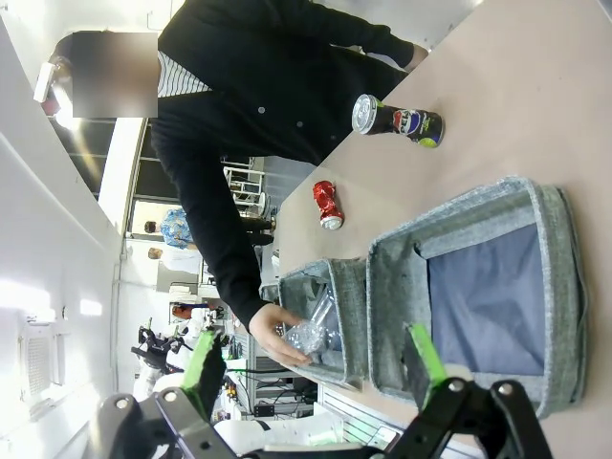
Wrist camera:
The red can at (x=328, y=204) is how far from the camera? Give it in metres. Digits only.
0.795

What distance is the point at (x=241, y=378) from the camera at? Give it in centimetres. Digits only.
226.5

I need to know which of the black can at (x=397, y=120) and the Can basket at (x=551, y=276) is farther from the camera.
black can

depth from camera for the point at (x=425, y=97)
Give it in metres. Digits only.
0.512

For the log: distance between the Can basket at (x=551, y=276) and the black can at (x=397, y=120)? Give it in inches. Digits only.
12.0

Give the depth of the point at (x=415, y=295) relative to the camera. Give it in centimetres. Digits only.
48.9

